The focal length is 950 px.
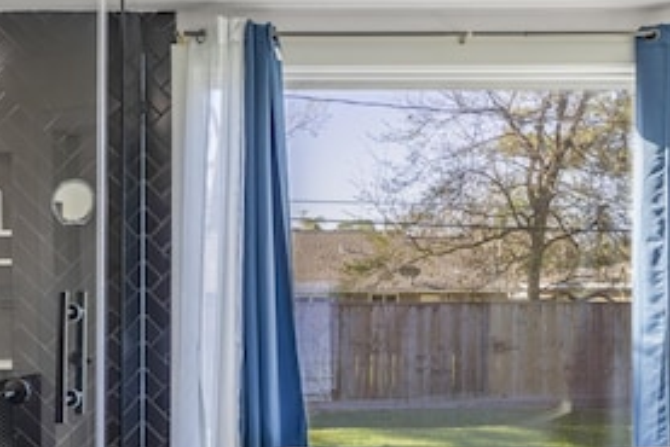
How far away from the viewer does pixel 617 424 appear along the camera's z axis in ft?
13.2

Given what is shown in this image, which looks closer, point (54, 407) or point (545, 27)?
point (54, 407)

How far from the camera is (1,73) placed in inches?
125

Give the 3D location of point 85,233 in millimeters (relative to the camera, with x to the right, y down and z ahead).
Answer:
(-800, 28, 2974)

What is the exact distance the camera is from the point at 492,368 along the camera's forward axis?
13.0 feet

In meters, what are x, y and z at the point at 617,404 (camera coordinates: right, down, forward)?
(1.13, 0.74, 4.02)

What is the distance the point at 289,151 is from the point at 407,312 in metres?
0.81

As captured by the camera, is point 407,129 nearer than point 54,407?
No

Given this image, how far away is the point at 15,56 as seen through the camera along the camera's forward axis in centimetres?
318

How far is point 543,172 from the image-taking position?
4044 millimetres

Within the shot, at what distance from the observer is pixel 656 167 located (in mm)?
3809

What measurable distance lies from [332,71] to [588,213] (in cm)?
120

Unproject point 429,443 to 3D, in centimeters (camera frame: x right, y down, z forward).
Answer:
(38, 90, 392)

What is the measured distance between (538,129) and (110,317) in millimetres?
2040

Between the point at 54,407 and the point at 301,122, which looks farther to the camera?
the point at 301,122

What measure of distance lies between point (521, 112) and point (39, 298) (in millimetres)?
2092

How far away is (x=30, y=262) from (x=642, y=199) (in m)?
2.29

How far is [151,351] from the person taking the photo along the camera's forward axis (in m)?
3.58

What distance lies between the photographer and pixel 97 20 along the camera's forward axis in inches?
108

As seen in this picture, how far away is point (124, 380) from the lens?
337 cm

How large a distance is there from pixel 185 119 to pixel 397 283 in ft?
3.57
